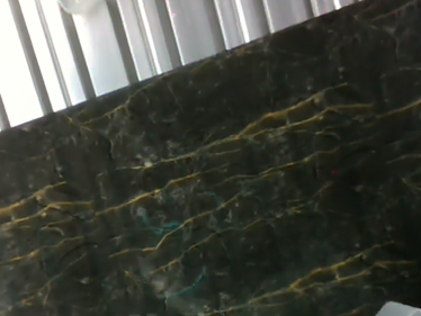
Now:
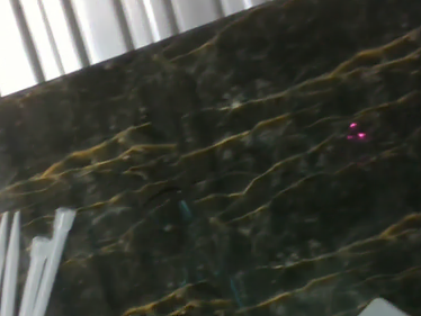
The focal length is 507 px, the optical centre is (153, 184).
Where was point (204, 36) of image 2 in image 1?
[117, 100]
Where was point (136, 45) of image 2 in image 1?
[54, 109]
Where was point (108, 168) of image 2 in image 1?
[27, 224]
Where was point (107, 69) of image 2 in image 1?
[26, 131]
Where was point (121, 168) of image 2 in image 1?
[39, 224]
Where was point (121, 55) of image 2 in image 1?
[39, 118]
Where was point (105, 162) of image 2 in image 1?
[24, 219]
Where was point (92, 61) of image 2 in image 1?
[12, 124]
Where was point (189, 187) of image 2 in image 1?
[105, 242]
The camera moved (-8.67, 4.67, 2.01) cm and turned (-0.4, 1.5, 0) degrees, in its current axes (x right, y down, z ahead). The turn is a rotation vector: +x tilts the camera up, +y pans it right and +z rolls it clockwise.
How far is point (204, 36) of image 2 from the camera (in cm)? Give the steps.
Match in image 1: (117, 100)
Lens distortion: small
With the camera's turn undone = (117, 100) rotated by (0.4, -1.5, 0) degrees = (104, 96)
Disparity in x = 104 - 204 = -100 px
Pixels from centre = 104 - 153 = -49 px
Depth = (focal length · move right - pixels from centre · move ahead) / disparity = (507 · (-8.67) - (-49) · 2.01) / (-100) = (-4395.69 - (-98.49)) / (-100) = -4297.2 / (-100) = 43.0 cm
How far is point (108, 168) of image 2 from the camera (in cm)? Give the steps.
Match in image 1: (27, 224)
Lens distortion: small
With the camera's turn undone = (27, 224) rotated by (0.4, -1.5, 0) degrees = (13, 221)
Disparity in x = 13 - 108 = -95 px
Pixels from centre = 13 - 153 = -140 px
Depth = (focal length · move right - pixels from centre · move ahead) / disparity = (507 · (-8.67) - (-140) · 2.01) / (-95) = (-4395.69 - (-281.4)) / (-95) = -4114.29 / (-95) = 43.3 cm
